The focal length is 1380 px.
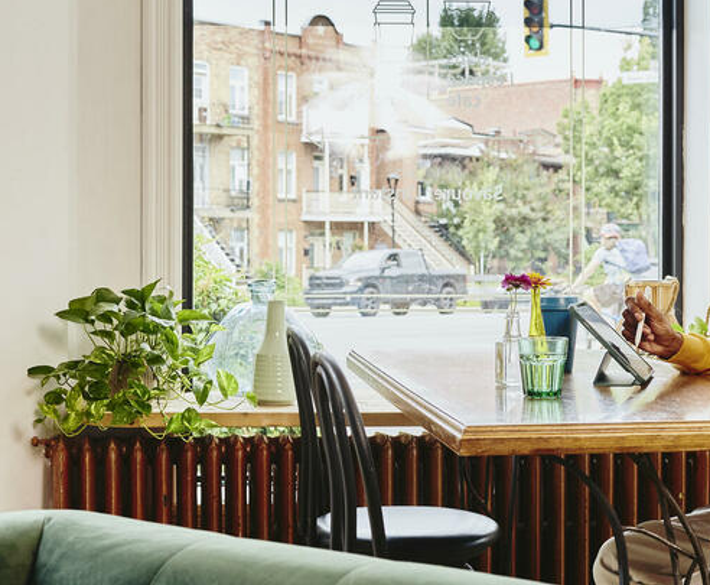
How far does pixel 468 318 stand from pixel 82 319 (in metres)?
1.28

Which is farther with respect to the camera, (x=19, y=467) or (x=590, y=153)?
(x=590, y=153)

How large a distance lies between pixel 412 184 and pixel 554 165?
0.46 metres

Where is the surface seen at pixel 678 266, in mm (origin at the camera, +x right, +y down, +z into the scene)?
(994, -80, 4435)

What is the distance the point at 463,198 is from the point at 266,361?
89cm

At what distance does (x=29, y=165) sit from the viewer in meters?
3.62

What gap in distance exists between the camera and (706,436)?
221cm

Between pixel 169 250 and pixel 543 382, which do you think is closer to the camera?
pixel 543 382

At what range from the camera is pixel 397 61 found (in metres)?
4.31

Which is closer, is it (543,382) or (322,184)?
(543,382)

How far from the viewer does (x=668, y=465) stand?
408 centimetres

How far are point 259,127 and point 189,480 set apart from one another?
113 cm

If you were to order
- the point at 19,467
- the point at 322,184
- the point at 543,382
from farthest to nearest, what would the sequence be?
the point at 322,184, the point at 19,467, the point at 543,382

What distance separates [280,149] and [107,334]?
0.89 m

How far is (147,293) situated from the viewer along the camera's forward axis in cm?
372

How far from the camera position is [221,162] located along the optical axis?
165 inches

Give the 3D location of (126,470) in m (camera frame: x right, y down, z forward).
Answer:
(-0.62, 0.48, 3.70)

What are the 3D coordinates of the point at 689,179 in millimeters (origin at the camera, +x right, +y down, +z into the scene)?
(1009, -343, 4373)

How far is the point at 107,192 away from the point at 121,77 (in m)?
0.33

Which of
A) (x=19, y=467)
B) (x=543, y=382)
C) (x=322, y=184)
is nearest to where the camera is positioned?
(x=543, y=382)

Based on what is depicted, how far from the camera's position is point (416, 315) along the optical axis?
4.31 m

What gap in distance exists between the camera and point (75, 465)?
3.65m

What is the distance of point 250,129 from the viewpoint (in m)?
4.20
